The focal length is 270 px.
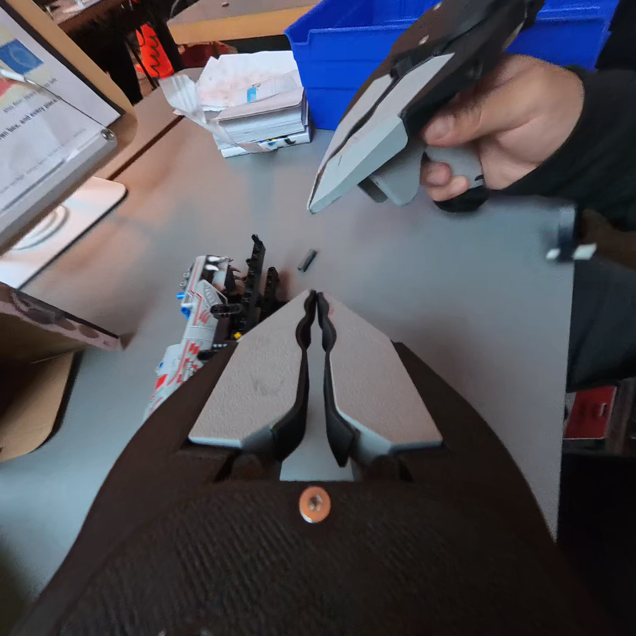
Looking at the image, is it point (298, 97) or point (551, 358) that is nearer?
point (551, 358)

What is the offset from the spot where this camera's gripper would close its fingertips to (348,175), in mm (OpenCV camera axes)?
(18, -66, -1)

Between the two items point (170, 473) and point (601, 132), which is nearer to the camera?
point (170, 473)

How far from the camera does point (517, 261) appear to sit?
0.218 m

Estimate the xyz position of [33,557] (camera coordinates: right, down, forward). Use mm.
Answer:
(-186, 157, 175)

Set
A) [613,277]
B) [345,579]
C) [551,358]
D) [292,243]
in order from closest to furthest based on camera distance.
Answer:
[345,579] → [551,358] → [292,243] → [613,277]

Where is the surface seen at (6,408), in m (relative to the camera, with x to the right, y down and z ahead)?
(-0.274, 0.079, 0.234)

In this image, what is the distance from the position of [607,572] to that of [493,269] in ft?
0.649

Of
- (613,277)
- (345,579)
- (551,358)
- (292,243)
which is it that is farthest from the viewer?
(613,277)

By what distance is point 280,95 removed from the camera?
1.203 feet

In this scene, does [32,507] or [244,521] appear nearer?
[244,521]

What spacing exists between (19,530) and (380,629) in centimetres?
28.1

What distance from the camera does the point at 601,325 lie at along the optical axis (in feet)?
0.914

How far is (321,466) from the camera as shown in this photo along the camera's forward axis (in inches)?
6.76

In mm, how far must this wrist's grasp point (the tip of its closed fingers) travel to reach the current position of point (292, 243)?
140

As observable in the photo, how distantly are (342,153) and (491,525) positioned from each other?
0.167m

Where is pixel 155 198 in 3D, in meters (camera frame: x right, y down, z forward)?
(-0.222, -0.162, 0.364)

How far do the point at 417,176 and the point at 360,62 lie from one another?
0.203 m

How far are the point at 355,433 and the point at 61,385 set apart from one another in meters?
0.287

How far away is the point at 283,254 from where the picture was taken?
0.885ft

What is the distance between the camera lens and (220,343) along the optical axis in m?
0.165

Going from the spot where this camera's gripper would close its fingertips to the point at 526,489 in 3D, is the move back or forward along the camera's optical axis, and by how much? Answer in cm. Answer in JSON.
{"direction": "back", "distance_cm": 9.7}

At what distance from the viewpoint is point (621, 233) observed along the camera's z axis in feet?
2.821

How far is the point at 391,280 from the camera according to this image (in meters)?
0.232

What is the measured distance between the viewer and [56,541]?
17.7cm

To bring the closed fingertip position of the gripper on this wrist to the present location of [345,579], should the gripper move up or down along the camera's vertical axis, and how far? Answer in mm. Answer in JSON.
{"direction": "down", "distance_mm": 55}

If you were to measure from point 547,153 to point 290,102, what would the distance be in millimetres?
306
